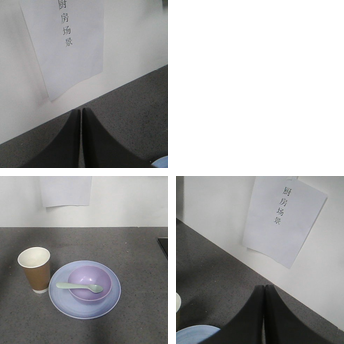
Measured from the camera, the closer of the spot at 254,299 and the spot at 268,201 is the spot at 254,299.
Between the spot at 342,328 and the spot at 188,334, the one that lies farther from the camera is the spot at 342,328.
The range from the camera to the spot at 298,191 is 48.5cm.
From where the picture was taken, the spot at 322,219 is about 48.4cm away.
